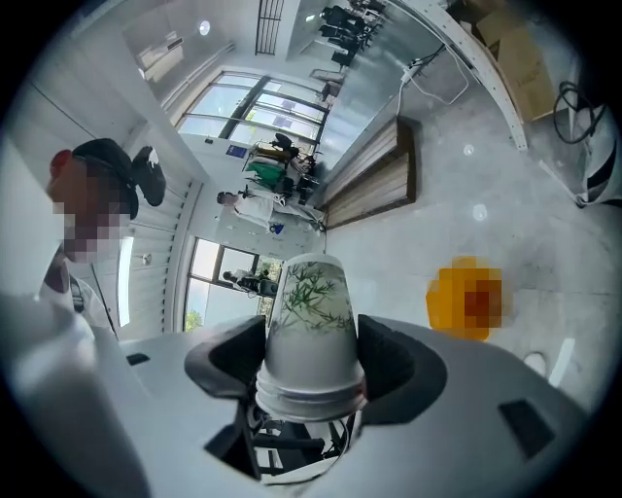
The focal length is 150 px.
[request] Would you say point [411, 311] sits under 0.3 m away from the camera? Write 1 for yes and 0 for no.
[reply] 0
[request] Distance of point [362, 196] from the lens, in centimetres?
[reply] Around 131.1 cm.
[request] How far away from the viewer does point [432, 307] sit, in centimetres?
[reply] Around 35.9 cm.
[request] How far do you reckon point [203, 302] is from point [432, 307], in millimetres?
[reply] Around 4201 mm.
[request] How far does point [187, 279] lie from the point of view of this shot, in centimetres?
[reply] Around 289.8 cm.
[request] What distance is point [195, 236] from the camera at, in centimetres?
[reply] Around 277.9 cm.
